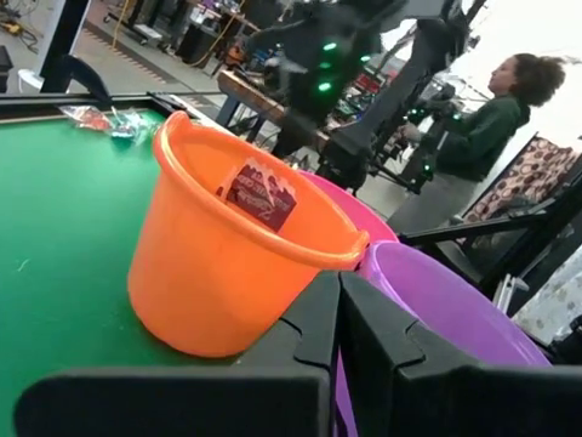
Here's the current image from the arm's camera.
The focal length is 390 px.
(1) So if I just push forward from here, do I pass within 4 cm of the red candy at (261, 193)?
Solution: no
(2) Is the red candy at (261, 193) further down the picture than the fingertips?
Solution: No.
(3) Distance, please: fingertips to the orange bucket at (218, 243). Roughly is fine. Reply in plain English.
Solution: The gap between the jaw tips and the orange bucket at (218, 243) is about 14 cm.
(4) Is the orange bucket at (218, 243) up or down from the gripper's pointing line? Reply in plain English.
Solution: In gripper coordinates, pointing straight at the orange bucket at (218, 243) requires the gripper to move down.
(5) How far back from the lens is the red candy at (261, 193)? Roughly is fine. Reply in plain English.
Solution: The red candy at (261, 193) sits 37 cm from the camera.
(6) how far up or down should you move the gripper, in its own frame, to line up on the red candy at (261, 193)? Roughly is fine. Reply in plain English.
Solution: For the arm to point straight at the red candy at (261, 193), its up/down shift in the end effector's frame is 5 cm down.
